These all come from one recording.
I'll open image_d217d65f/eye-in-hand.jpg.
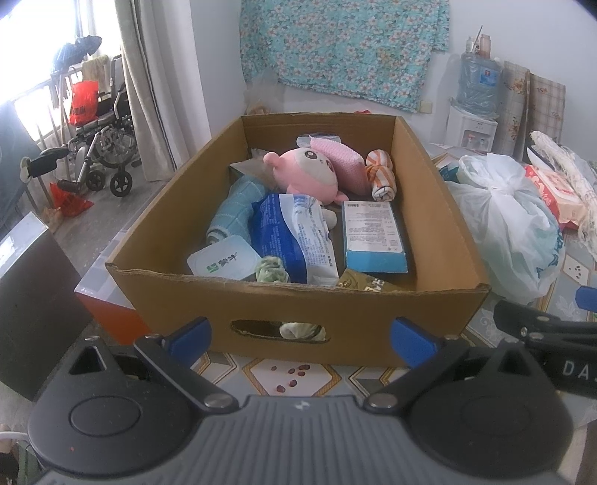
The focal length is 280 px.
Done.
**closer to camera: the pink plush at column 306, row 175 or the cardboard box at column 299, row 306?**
the cardboard box

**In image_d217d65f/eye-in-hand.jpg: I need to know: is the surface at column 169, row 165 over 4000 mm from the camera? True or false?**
false

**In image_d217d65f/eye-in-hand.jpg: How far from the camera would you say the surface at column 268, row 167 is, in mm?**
around 429 mm

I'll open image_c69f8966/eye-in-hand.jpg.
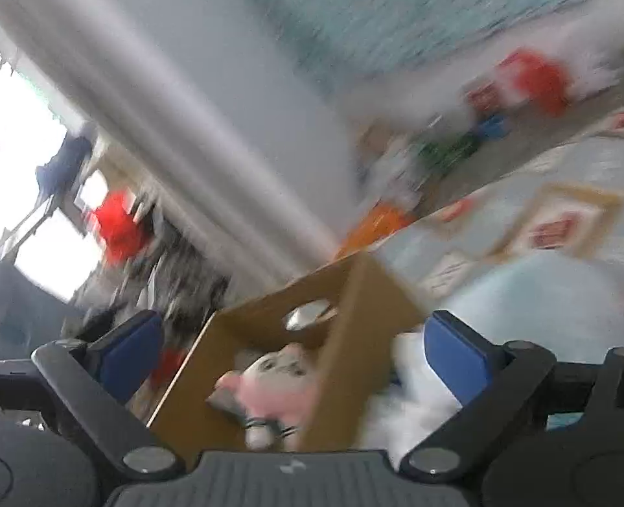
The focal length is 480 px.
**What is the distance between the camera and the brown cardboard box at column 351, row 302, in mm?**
around 466 mm

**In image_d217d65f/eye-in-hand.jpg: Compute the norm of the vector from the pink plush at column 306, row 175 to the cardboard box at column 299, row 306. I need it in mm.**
around 260 mm

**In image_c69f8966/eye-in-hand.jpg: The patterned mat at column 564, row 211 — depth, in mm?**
around 520 mm

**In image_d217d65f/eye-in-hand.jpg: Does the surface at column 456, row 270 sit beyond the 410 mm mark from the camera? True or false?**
false

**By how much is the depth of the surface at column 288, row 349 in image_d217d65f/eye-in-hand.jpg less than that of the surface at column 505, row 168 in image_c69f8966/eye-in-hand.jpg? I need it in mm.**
1398 mm

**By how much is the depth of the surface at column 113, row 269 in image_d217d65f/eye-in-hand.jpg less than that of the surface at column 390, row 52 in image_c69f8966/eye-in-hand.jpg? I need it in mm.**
1612 mm

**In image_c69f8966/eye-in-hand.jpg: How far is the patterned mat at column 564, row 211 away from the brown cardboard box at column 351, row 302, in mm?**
around 284 mm

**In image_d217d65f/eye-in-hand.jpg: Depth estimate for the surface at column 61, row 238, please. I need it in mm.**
around 1275 mm

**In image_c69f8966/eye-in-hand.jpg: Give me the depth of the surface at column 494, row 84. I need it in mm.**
around 1737 mm

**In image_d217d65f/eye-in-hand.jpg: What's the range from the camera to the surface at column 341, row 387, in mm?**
around 236 mm

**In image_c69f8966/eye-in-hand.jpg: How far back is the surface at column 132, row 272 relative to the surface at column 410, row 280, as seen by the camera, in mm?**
around 1639 mm

